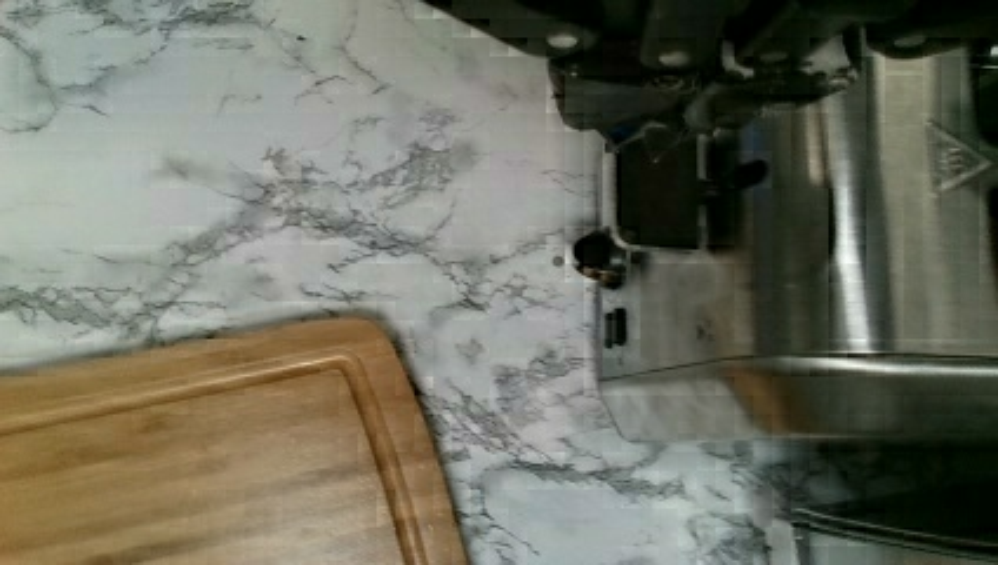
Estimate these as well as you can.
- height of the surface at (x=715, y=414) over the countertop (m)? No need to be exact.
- 0.13 metres
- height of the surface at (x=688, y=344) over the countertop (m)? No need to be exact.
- 0.13 metres
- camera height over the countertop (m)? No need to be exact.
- 0.36 metres
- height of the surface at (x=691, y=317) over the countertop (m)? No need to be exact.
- 0.13 metres
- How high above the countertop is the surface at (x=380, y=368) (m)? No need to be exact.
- 0.02 metres
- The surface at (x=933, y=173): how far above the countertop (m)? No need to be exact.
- 0.19 metres
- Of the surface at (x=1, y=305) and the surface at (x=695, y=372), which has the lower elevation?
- the surface at (x=1, y=305)
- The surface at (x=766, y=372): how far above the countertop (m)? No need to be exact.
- 0.16 metres
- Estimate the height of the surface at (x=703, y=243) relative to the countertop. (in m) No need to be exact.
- 0.15 metres
